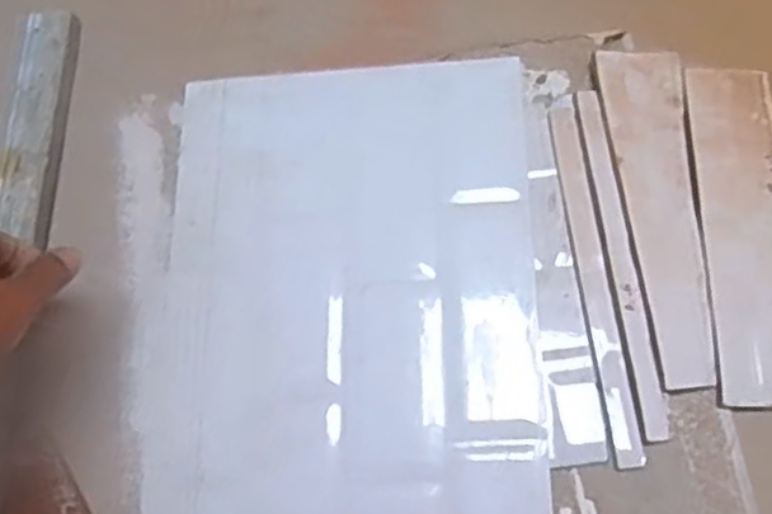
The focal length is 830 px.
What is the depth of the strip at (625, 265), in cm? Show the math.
Endpoints: (587, 91), (660, 441)
Real size: about 24.2 cm
Apparent size = sqrt((660 - 587)^2 + (441 - 91)^2) = 358 px
Distance from the camera = focal length * real size / apparent size = 830 * 24.2 / 358 = 56.1 cm
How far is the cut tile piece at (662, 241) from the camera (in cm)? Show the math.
Endpoints: (635, 53), (675, 389)
Real size: about 23.6 cm
Apparent size = sqrt((675 - 635)^2 + (389 - 53)^2) = 338 px
Distance from the camera = focal length * real size / apparent size = 830 * 23.6 / 338 = 58.0 cm
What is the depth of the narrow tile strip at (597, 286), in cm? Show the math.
Endpoints: (557, 107), (631, 468)
Real size: about 25.0 cm
Apparent size = sqrt((631 - 557)^2 + (468 - 107)^2) = 369 px
Distance from the camera = focal length * real size / apparent size = 830 * 25.0 / 369 = 56.2 cm
